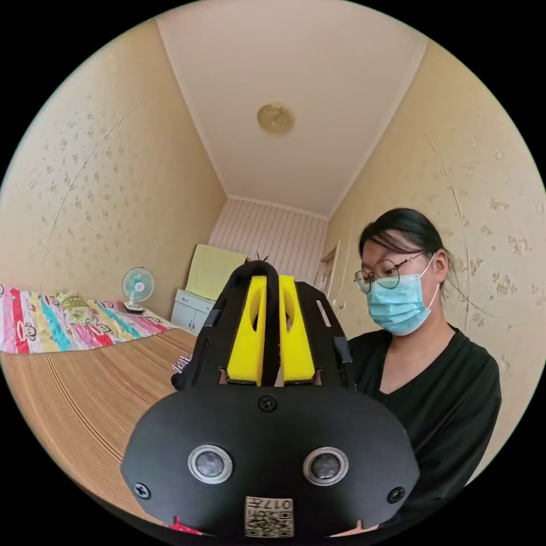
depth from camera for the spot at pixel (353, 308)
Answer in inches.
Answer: 51.8 inches.
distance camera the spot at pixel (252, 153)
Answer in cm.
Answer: 190.9 centimeters.
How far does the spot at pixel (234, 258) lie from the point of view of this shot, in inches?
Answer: 103.9 inches.
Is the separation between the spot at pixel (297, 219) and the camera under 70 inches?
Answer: No.
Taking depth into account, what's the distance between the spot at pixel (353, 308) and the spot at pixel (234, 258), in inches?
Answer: 78.8 inches.
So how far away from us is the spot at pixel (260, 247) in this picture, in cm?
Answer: 298.4 centimeters.
